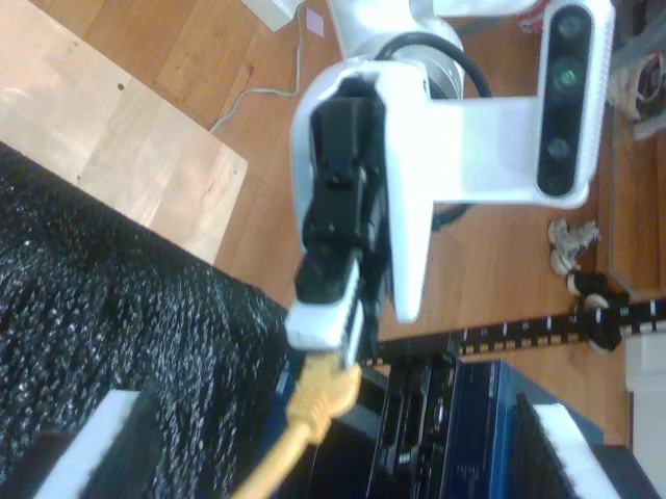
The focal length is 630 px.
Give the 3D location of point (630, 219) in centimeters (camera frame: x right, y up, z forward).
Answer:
(151.6, 14.4, 334.6)

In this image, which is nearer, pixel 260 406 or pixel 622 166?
pixel 260 406

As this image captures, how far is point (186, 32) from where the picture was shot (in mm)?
1912

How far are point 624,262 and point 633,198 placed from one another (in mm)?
437

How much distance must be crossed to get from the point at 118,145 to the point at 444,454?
480 mm

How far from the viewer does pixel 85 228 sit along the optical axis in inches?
22.03

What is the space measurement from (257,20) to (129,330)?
1.774 metres

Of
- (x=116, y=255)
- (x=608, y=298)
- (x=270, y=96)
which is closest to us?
(x=116, y=255)

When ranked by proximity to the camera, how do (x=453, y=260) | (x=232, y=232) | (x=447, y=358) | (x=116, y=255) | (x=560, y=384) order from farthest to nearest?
(x=560, y=384) > (x=453, y=260) > (x=232, y=232) > (x=447, y=358) > (x=116, y=255)

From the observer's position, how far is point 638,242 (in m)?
3.352

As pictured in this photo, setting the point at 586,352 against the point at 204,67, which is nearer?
the point at 204,67

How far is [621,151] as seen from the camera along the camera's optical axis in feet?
11.416

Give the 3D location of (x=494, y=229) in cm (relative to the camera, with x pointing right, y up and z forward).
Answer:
(68.8, 8.1, 283.7)

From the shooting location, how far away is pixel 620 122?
355.5cm

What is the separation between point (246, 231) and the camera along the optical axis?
74.13 inches

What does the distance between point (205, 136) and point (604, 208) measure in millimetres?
2945

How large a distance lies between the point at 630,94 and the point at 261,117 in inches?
96.47

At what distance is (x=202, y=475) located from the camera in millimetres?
597

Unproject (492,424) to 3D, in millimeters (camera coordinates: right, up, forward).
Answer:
(135, -158, 566)

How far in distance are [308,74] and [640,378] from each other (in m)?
2.264

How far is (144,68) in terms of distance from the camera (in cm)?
178.0

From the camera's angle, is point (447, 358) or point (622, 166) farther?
point (622, 166)

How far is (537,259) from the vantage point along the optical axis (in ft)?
10.014
